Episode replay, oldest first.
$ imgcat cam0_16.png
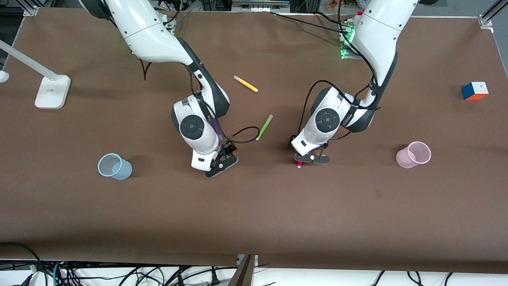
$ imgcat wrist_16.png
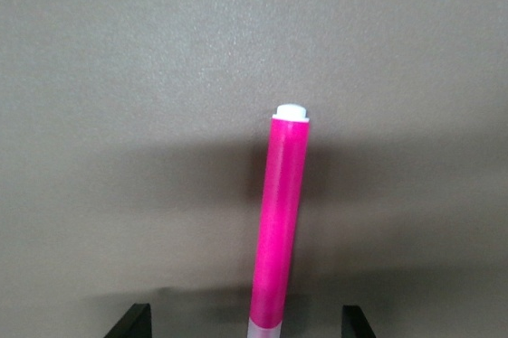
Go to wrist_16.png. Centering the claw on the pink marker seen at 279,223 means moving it 1 inch to the right and 2 inches up.
